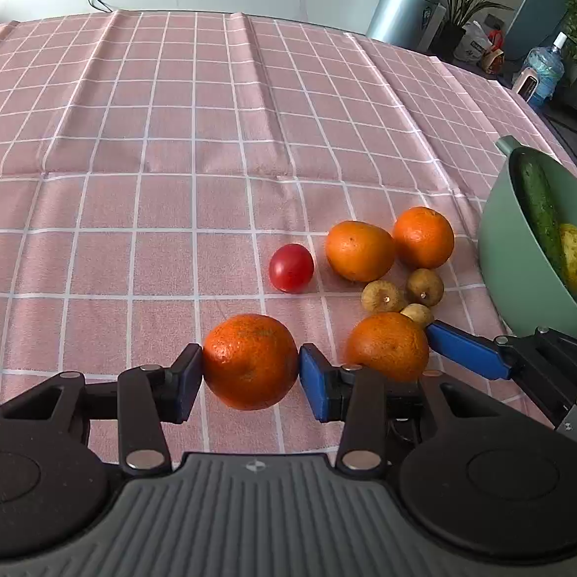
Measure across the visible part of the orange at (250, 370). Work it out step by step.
True size ~ 4.0 cm
Edges: (250, 313), (250, 410)
Size in pixels = 410 - 313 = 97 px
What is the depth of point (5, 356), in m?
0.166
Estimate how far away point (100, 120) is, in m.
0.274
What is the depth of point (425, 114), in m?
0.382
